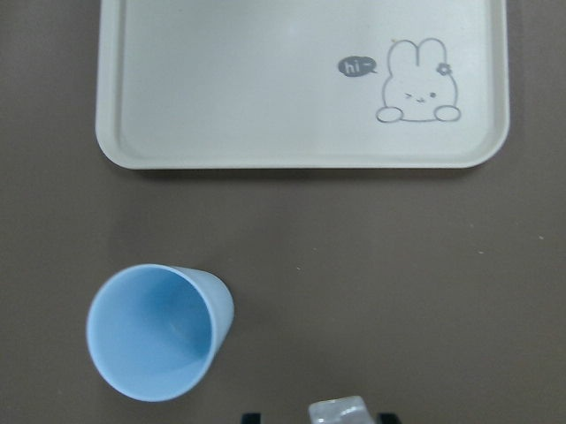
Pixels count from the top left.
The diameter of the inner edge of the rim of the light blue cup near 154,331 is 7 centimetres.
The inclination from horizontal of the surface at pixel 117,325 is 79°.
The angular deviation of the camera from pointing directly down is 8°.
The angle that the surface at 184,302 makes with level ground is 5°.
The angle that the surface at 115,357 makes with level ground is 82°.
